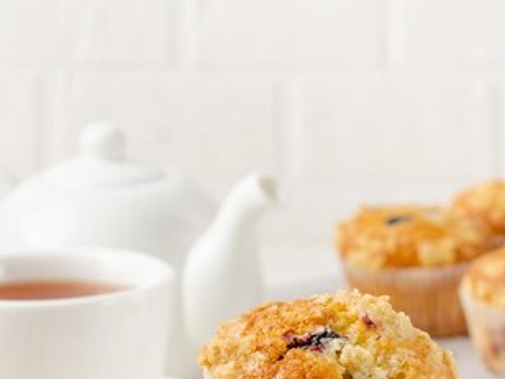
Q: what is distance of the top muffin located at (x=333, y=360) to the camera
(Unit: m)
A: 0.739 metres
